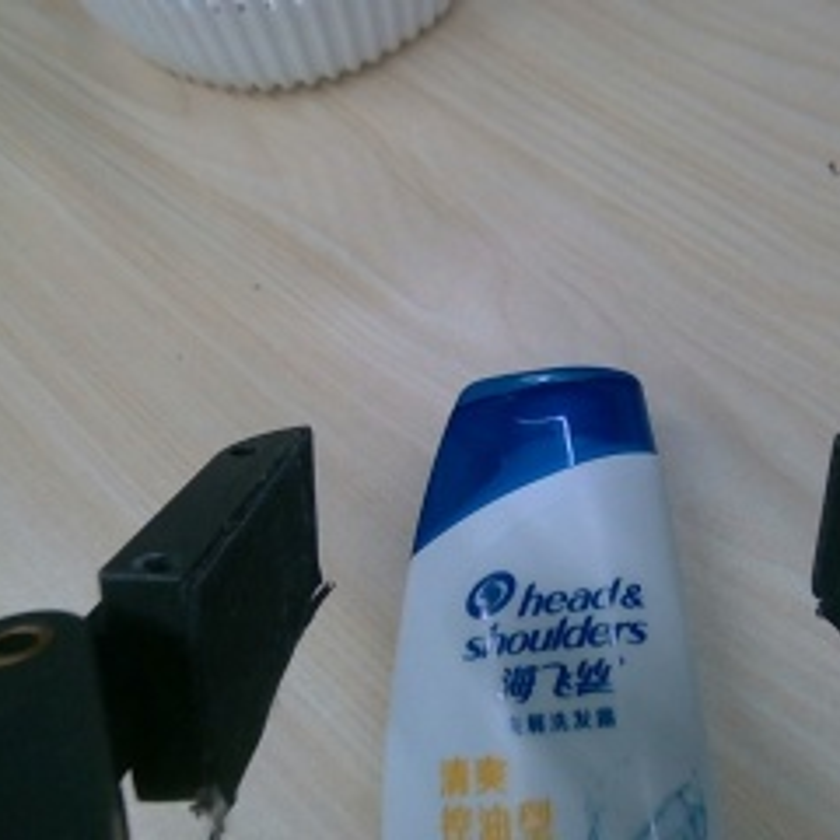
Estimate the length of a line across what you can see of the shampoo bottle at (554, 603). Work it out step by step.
Actual size ~ 5.3 cm
Edge pixels: (404, 603), (680, 603)
Apparent size = 680 - 404 = 276 px
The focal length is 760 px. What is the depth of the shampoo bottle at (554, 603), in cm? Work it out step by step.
Distance = focal length * actual size / apparent size = 760 * 5.3 / 276 = 14.6 cm
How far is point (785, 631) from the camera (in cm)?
16.8
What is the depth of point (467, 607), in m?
0.14
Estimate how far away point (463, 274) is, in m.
0.21
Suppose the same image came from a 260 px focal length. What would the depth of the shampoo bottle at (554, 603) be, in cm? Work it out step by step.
Distance = focal length * actual size / apparent size = 260 * 5.3 / 276 = 5.0 cm
